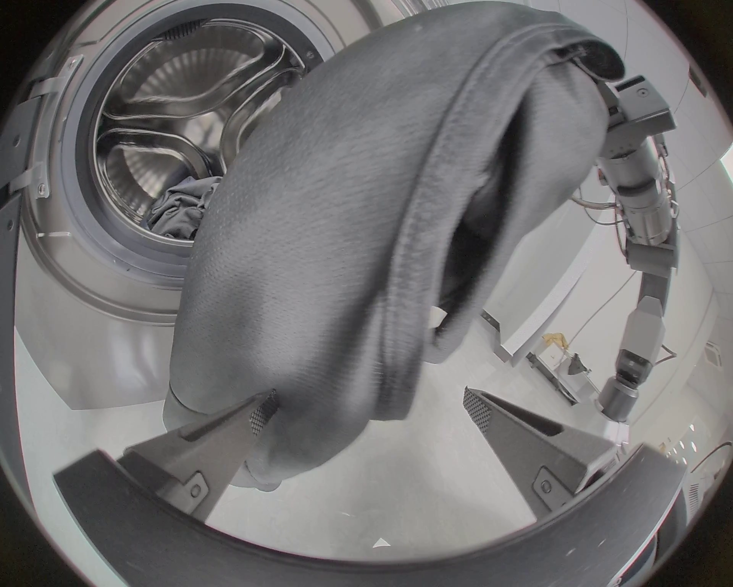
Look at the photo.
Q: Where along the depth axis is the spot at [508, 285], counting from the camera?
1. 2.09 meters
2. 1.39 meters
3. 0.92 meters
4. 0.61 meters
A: 1. 2.09 meters
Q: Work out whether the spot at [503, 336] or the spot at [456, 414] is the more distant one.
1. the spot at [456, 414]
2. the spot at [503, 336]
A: 2. the spot at [503, 336]
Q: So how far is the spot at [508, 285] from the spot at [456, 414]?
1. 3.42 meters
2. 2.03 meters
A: 2. 2.03 meters
